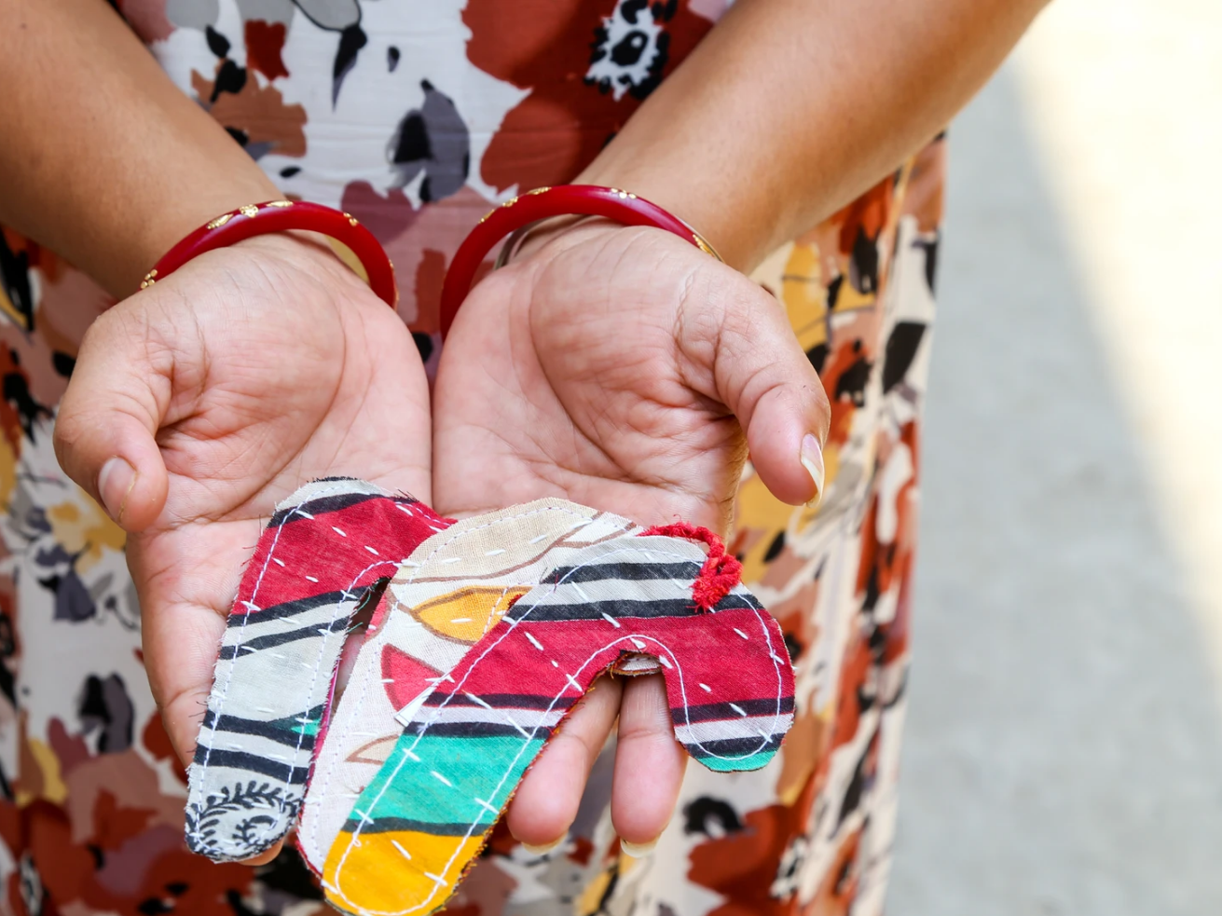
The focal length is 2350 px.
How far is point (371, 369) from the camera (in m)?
0.59
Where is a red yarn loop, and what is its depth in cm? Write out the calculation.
Position in the image: (711, 567)
Endpoints: (675, 522), (728, 593)
Size in the image = √((728 - 675)² + (593 - 522)²) = 89 px
Actual size ≈ 2.0 cm
Distance = focal length · actual size / size in the image = 2350 · 2.0 / 89 = 52.8 cm
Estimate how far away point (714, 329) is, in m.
0.54
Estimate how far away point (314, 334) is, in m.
0.57
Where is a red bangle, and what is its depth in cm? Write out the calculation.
Position in the image: (542, 210)
Endpoints: (453, 258), (653, 203)
Size in the image = √((653 - 453)² + (258 - 203)²) = 207 px
Actual size ≈ 5.0 cm
Distance = focal length · actual size / size in the image = 2350 · 5.0 / 207 = 56.8 cm
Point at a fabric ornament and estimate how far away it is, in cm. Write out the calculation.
Position in the image: (538, 693)
Endpoints: (322, 867), (742, 586)
Size in the image = √((742 - 322)² + (867 - 586)²) = 505 px
Actual size ≈ 11.4 cm
Distance = focal length · actual size / size in the image = 2350 · 11.4 / 505 = 53.0 cm
